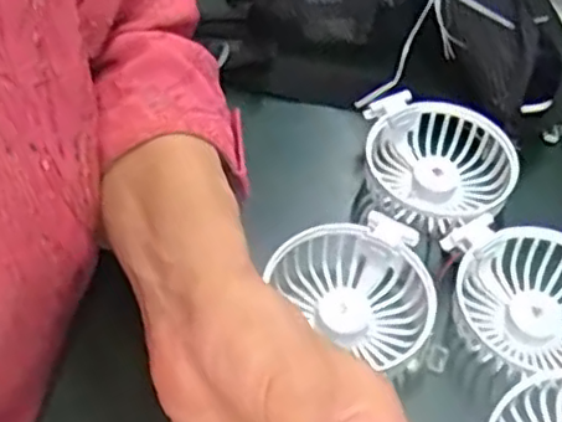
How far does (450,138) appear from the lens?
50.7cm

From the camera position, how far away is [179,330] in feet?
1.00

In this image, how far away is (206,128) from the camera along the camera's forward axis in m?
0.40

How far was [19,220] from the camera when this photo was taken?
316mm

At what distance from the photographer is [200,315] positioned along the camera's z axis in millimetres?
295

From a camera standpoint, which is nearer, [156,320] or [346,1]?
[156,320]

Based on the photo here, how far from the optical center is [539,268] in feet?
1.47

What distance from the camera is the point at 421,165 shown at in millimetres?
489

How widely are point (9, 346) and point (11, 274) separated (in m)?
0.03

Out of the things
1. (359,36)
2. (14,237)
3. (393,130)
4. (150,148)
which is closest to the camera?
(14,237)

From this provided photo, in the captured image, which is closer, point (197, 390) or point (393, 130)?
point (197, 390)

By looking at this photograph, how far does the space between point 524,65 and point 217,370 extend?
30.8 cm

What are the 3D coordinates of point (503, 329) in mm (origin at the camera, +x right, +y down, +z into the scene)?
(120, 64, 427)

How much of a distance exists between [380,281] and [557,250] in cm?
10.0

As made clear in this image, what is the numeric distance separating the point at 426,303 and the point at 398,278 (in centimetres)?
2.3

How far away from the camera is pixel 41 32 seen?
321 mm

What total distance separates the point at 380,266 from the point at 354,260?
0.01 metres

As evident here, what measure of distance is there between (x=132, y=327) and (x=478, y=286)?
19.2 centimetres

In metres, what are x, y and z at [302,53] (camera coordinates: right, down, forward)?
(0.015, -0.109, 0.553)

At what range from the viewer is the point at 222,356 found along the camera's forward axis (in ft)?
0.92

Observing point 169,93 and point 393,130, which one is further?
point 393,130

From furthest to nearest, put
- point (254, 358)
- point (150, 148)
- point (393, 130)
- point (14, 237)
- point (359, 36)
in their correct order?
point (359, 36) → point (393, 130) → point (150, 148) → point (14, 237) → point (254, 358)

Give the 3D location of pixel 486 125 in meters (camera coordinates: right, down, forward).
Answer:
(0.127, -0.052, 0.488)
